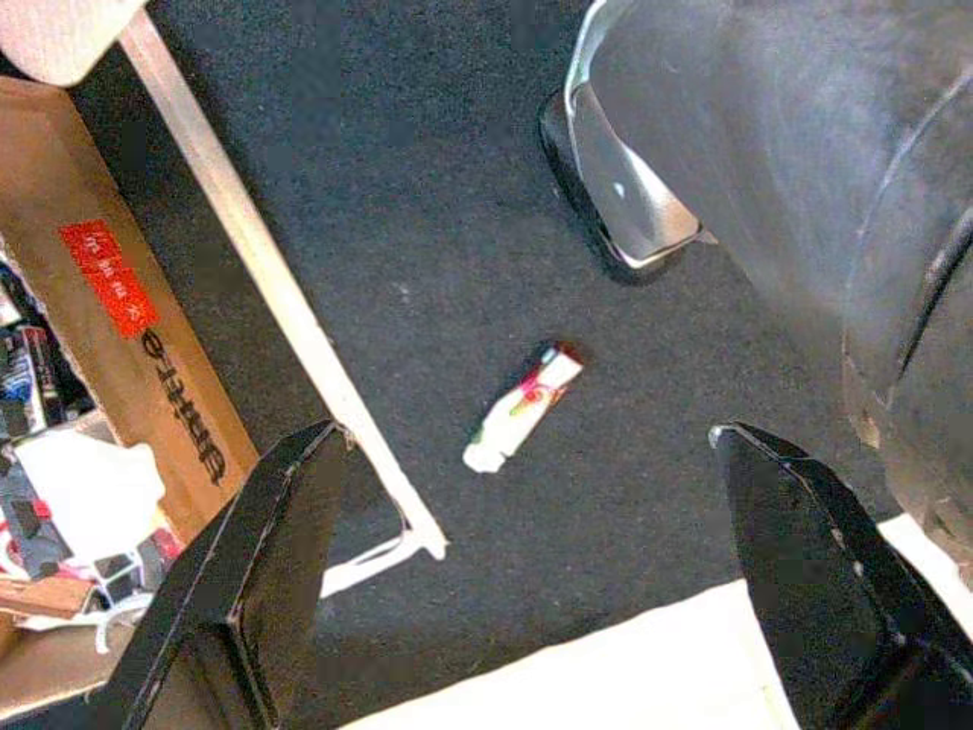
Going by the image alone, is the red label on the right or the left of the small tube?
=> left
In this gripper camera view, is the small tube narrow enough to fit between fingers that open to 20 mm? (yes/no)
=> no
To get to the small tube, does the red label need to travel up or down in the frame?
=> down
